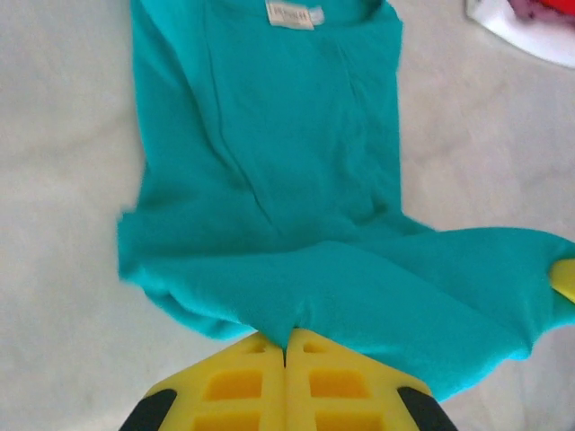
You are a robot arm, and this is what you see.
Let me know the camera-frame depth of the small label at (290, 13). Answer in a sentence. Seen from the camera, the small label at (290, 13) lies at a depth of 10.3 in.
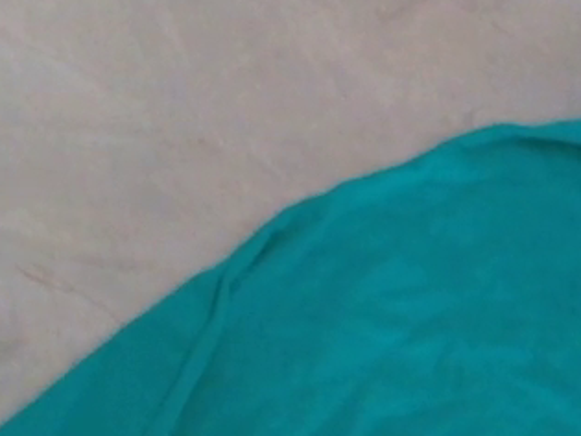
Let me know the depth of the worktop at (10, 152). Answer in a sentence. Seen from the camera, the worktop at (10, 152) lies at a depth of 11.5 in.
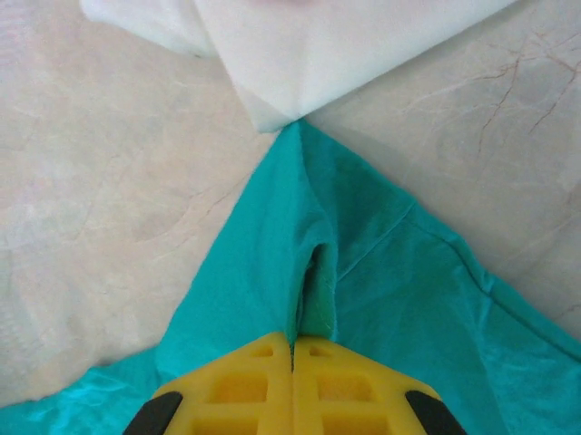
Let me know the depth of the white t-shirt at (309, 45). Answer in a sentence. Seen from the camera, the white t-shirt at (309, 45) lies at a depth of 3.9 in.
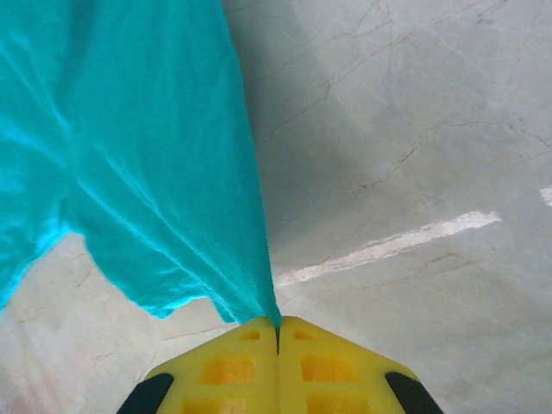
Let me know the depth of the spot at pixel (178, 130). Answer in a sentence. Seen from the camera, the spot at pixel (178, 130) lies at a depth of 6.2 in.
